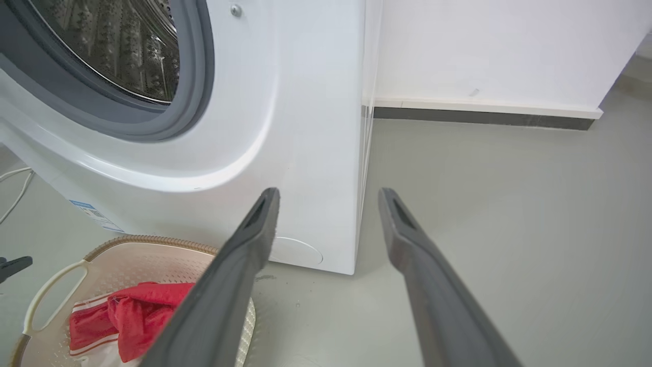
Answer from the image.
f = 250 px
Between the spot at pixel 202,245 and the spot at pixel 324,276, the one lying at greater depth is the spot at pixel 324,276.
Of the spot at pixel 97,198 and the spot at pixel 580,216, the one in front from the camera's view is the spot at pixel 97,198.
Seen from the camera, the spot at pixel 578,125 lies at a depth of 74 centimeters.
